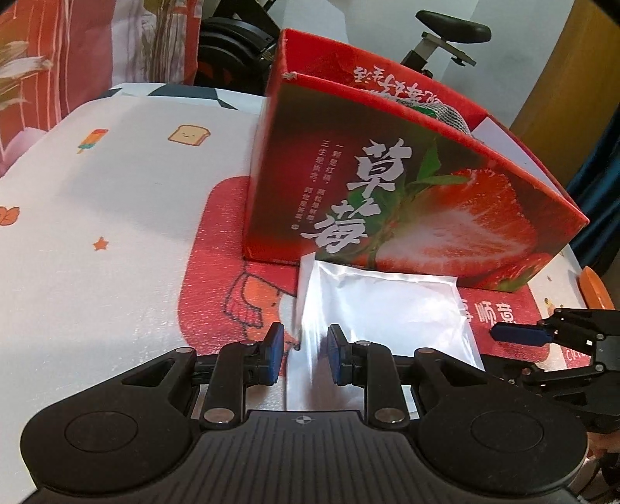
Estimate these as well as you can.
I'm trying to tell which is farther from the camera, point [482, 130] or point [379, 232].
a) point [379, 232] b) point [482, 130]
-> b
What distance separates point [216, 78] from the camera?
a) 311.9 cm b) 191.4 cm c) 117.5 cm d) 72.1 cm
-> d
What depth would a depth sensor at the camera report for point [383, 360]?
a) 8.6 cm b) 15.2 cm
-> a
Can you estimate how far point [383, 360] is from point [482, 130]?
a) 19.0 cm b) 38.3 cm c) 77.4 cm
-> b
